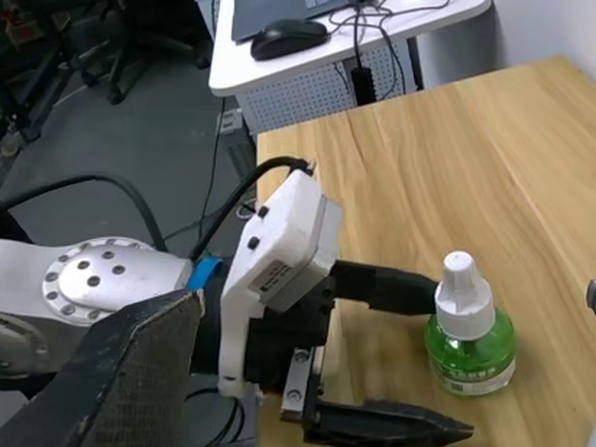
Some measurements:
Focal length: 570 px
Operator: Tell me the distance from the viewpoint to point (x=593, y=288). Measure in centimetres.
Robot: I'd estimate 10.0 cm.
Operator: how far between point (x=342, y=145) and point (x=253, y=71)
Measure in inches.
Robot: roughly 12.8 in
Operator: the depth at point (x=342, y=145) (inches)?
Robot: The camera is 21.1 in from point (x=342, y=145).
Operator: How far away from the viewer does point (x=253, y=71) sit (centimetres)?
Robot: 81.2 cm.
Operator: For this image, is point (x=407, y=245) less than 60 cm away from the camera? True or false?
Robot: true
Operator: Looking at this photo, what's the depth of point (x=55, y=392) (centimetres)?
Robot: 7.0 cm.
